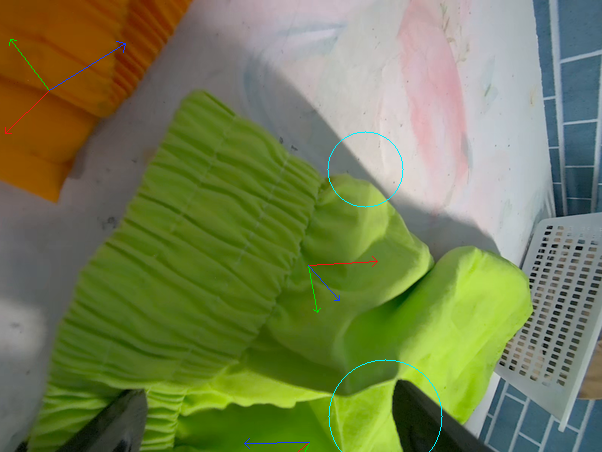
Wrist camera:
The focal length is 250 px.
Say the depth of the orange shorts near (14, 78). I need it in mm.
Maybe 55 mm.
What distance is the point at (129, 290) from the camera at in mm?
Estimated at 71 mm.
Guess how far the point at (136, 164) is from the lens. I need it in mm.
The depth is 87 mm.
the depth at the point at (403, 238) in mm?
Maybe 148 mm.
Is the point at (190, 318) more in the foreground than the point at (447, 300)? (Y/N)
Y
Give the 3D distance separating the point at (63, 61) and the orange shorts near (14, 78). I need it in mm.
12 mm or so.
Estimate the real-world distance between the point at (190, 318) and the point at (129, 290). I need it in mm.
21 mm or so.
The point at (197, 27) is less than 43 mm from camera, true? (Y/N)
N
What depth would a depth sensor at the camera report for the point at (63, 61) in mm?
59 mm.
